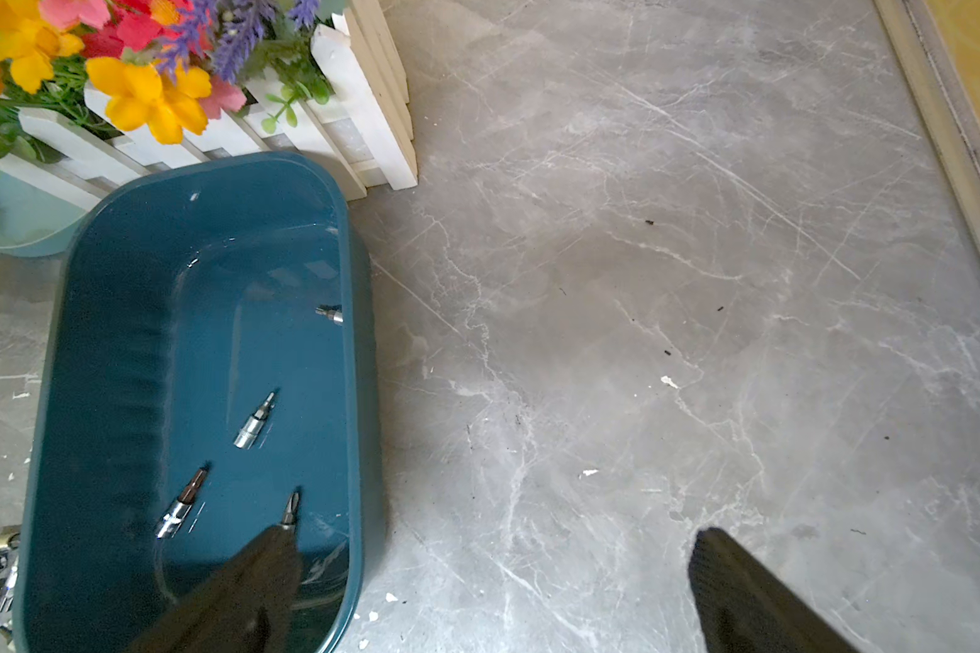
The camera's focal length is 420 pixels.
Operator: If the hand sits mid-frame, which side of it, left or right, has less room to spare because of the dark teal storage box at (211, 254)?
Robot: Left.
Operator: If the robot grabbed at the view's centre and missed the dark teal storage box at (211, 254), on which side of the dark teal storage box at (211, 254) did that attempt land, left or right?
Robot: Right.
